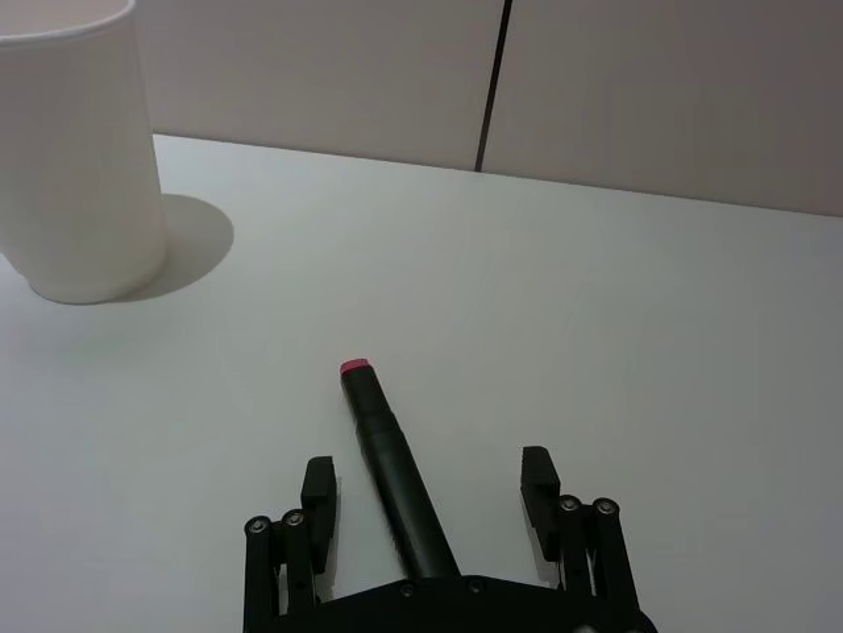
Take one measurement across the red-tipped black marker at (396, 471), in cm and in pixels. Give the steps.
True span: about 1.5 cm
Edge pixels: (373, 481), (415, 464)
Span in pixels = sqrt((415 - 373)^2 + (481 - 464)^2) = 45 px
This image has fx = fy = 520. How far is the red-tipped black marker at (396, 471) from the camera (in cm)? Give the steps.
Distance from the camera = focal length * true span / span in pixels = 520 * 1.5 / 45 = 17.3 cm
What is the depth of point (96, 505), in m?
0.186
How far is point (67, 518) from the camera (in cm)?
18.2
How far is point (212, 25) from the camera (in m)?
0.316
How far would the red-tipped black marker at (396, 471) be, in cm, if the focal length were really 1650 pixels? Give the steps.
Distance from the camera = focal length * true span / span in pixels = 1650 * 1.5 / 45 = 55.0 cm
